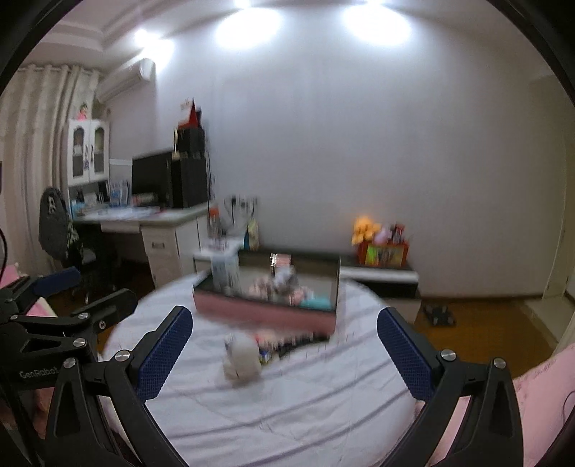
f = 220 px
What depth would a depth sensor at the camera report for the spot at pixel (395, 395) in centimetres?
22
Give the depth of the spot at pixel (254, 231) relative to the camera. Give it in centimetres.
151
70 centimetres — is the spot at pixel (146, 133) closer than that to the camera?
No
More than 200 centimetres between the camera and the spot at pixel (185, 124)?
No
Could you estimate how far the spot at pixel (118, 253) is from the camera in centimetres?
211
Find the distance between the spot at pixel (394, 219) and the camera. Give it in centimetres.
141
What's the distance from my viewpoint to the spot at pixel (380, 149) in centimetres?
128
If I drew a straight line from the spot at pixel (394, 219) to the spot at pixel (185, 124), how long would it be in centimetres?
158
